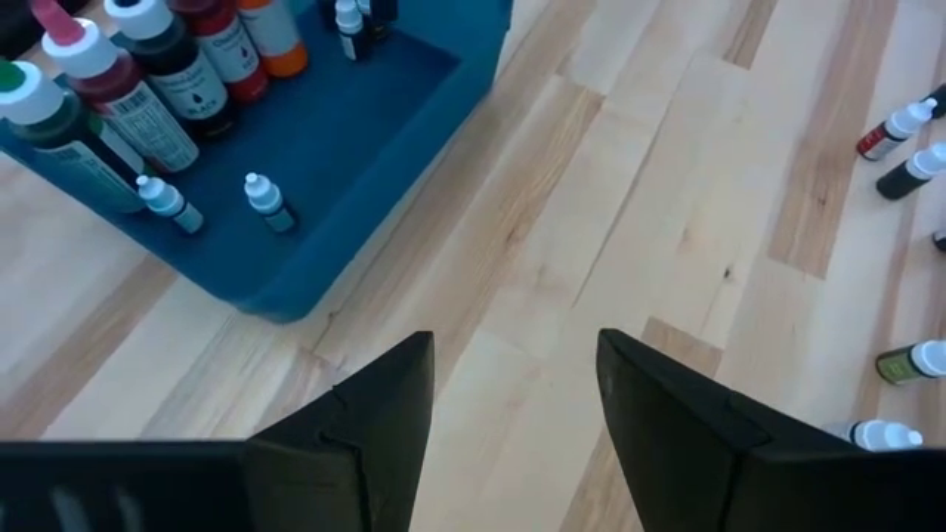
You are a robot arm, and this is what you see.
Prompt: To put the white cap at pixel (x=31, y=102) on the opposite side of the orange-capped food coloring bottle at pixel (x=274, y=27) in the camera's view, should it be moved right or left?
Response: right

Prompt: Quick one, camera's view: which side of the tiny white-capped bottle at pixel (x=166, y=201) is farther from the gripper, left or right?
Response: left

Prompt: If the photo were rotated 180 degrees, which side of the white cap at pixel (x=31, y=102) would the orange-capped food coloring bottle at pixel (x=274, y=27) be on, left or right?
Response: left

